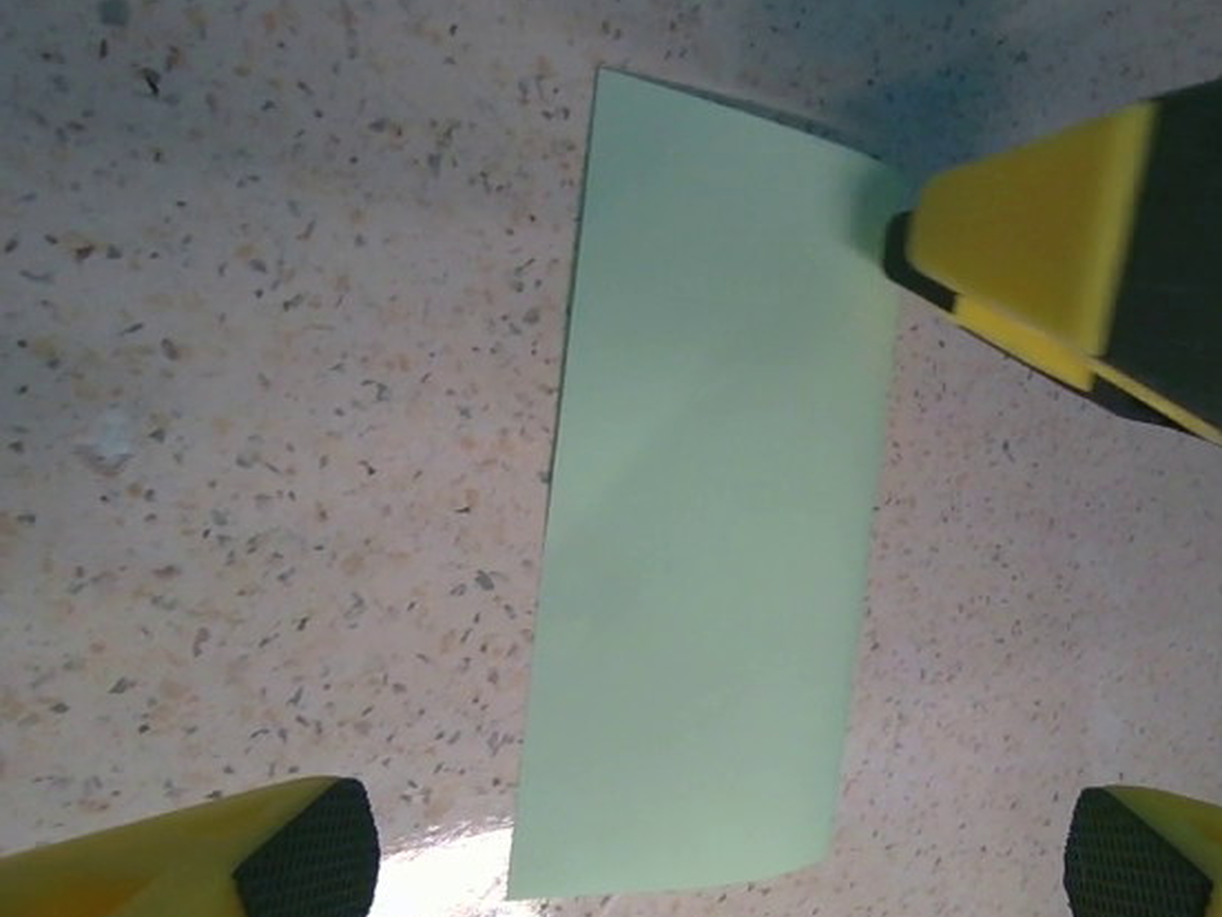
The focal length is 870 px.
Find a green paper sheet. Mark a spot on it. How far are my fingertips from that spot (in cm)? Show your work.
Where the fingertips would meet: pixel (720, 822), depth ~ 9.3 cm
Green paper sheet: pixel (720, 435), depth ~ 22.2 cm
Forward = object depth - fingertip depth = 22.2 - 9.3 = 12.9 cm
Right of the fingertips ~ 0.2 cm
Down from the fingertips ~ -5.2 cm
Straight-line distance = sqrt(forward**2 + right**2 + down**2) = sqrt(12.9**2 + 0.2**2 + (-5.2)**2) = 13.9 cm
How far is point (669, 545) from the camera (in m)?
0.215
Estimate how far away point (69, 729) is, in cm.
14.4
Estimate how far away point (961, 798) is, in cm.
29.9
